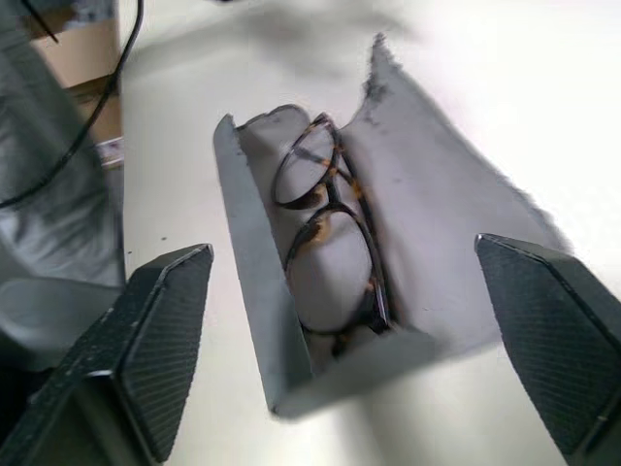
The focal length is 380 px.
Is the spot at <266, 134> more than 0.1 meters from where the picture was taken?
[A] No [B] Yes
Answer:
B
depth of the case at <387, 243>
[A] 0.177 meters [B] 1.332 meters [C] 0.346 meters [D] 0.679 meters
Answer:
A
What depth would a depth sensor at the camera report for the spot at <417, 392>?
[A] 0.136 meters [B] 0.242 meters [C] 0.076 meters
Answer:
A
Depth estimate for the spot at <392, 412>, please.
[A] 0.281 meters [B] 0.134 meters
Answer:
B
